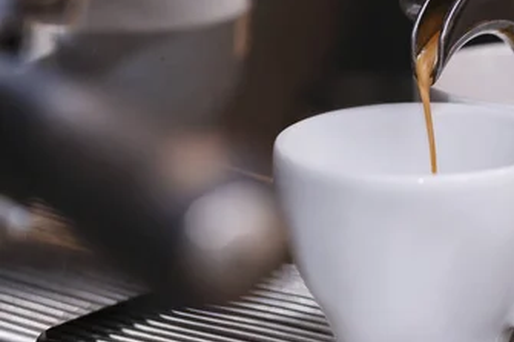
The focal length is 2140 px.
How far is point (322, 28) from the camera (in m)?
0.619
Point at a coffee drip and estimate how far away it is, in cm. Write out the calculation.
Location: (425, 91)
Edge pixels: (427, 42), (431, 172)
Apparent size = sqrt((431 - 427)^2 + (172 - 42)^2) = 130 px
Physical size ≈ 3.1 cm
Depth = focal length * physical size / apparent size = 2140 * 3.1 / 130 = 51.0 cm
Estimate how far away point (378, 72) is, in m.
0.634
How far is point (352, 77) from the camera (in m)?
0.626
